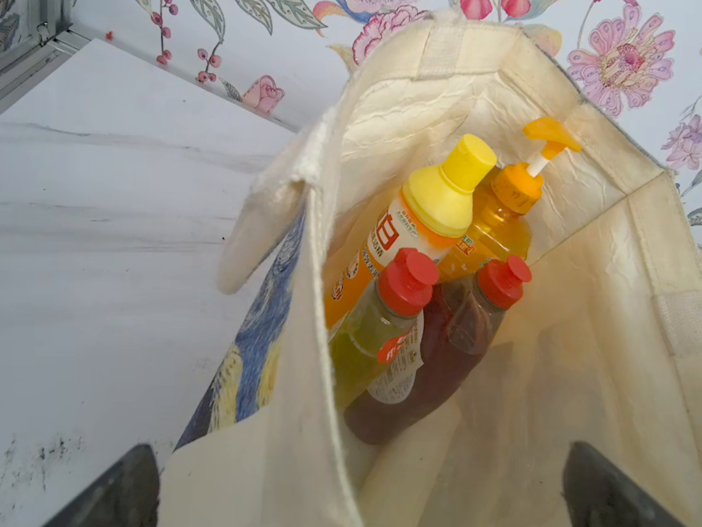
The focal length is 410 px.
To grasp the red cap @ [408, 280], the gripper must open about 3 centimetres.
